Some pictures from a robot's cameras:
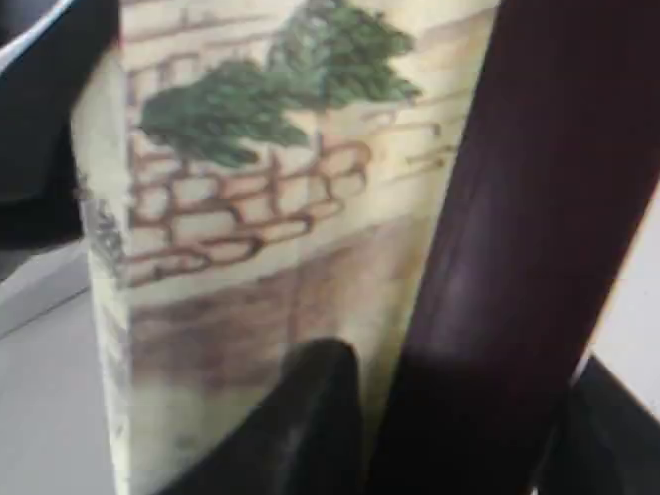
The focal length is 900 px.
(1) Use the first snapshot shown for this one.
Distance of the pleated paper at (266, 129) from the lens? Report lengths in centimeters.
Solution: Its depth is about 10.2 centimetres.
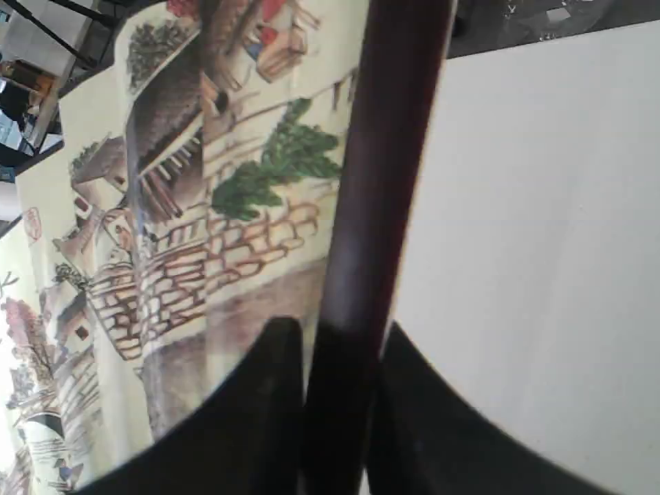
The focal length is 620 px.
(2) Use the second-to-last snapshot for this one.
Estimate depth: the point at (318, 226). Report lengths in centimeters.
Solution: 10.8 centimetres, roughly.
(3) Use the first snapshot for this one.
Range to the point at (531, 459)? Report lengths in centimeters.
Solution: Estimated at 10.1 centimetres.
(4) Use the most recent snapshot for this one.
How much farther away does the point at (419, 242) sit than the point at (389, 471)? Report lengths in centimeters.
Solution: Looks like 29.7 centimetres.
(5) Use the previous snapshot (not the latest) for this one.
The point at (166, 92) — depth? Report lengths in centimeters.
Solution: 10.0 centimetres or so.
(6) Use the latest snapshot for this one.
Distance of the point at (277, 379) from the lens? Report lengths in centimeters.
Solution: Estimated at 9.2 centimetres.
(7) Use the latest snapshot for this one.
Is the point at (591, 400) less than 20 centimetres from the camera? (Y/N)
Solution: N
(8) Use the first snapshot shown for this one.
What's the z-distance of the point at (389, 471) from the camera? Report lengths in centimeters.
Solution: It's about 10.7 centimetres away.
